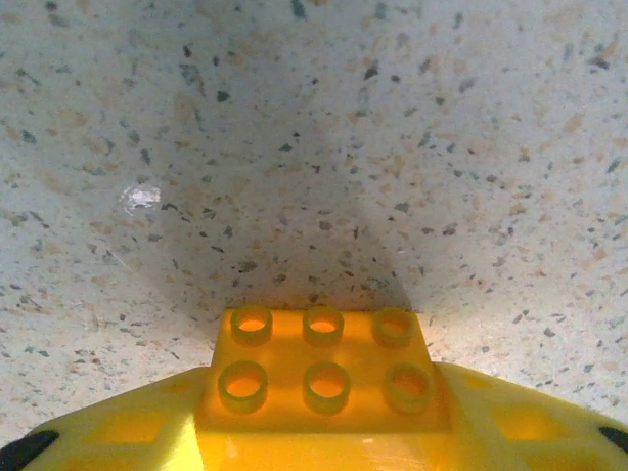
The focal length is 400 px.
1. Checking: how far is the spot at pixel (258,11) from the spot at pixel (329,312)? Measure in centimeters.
6.2 cm
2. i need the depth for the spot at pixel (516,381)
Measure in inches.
4.6 in
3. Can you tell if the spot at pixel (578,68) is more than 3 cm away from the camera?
yes
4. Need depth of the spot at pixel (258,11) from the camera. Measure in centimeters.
6.3 cm
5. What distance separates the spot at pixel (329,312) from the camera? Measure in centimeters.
9.2 cm
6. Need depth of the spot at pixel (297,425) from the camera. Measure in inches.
3.0 in
